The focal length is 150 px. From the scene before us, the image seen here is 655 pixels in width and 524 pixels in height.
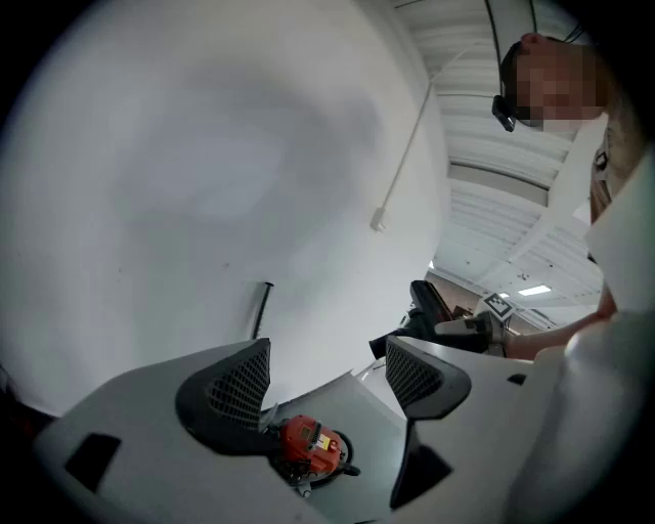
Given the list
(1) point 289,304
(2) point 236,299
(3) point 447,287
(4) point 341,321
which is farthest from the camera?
(3) point 447,287

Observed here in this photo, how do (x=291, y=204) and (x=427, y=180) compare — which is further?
(x=427, y=180)

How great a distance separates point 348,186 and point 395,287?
103.6 centimetres

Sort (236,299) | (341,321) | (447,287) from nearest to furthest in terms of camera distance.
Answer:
(236,299)
(341,321)
(447,287)

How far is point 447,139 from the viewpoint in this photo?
1052 mm

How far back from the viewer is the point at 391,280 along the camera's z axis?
3.753ft

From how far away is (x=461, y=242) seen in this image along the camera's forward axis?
2.66 meters

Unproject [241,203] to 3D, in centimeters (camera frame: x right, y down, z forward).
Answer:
(-20.1, -14.0, 32.0)

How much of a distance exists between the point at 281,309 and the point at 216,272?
0.26 metres

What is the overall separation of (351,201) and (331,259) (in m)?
0.23

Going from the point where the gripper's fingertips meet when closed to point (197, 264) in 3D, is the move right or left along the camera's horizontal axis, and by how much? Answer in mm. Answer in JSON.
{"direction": "left", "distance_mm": 312}

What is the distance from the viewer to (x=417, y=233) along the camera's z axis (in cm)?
116.5

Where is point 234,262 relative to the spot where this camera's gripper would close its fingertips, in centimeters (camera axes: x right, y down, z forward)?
(-24.4, -5.5, 25.2)

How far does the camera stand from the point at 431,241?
1.63 m

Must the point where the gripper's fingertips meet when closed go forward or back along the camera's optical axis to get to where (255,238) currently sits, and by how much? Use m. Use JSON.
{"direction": "forward", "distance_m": 0.266}

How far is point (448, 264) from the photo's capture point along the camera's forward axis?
403.2cm

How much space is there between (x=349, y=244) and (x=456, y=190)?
82.65 inches

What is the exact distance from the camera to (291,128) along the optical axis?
0.31 m

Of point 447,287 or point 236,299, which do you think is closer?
point 236,299

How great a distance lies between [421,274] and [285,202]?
200.3 cm

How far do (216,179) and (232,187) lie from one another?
0.132ft

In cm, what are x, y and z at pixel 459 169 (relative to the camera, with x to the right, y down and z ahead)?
(146.2, -104.3, 124.9)

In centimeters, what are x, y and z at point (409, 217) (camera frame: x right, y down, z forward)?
(55.8, -30.9, 95.1)

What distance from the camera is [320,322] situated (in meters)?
0.72

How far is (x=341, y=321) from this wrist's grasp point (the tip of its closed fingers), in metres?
0.80

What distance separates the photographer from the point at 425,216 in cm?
117.4

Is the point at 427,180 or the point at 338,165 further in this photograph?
the point at 427,180
